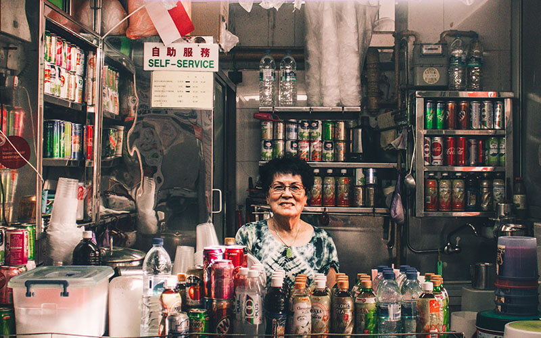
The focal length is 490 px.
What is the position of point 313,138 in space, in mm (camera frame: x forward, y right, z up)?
(4328, 379, 265)

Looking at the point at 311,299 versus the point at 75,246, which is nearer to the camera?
the point at 311,299

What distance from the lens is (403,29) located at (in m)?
4.66

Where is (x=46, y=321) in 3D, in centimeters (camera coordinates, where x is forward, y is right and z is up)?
(174, -80, -54)

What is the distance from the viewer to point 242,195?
483 centimetres

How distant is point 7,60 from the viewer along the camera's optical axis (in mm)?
2393

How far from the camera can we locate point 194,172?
10.8 ft

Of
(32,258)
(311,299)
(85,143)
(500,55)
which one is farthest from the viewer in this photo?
(500,55)

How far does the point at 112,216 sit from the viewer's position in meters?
3.22

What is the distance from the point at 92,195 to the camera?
10.3 ft

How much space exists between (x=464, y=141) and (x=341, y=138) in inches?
40.5

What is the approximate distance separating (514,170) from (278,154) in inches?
80.4

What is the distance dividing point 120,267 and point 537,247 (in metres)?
2.70

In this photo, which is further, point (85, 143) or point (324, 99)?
point (324, 99)

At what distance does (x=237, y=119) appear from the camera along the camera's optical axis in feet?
15.8

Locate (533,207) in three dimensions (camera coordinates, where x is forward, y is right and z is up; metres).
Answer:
(3.94, 2.11, -0.31)

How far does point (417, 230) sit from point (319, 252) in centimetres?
203

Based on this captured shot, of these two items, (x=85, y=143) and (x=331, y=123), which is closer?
(x=85, y=143)

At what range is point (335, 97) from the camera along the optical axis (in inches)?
170

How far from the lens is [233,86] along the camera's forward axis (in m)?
4.62

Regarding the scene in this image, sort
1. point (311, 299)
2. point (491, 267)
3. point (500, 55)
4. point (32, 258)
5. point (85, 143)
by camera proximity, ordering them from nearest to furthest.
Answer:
point (311, 299) → point (32, 258) → point (85, 143) → point (491, 267) → point (500, 55)

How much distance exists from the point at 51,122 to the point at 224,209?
1889 mm

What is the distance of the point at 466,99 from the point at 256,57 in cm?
194
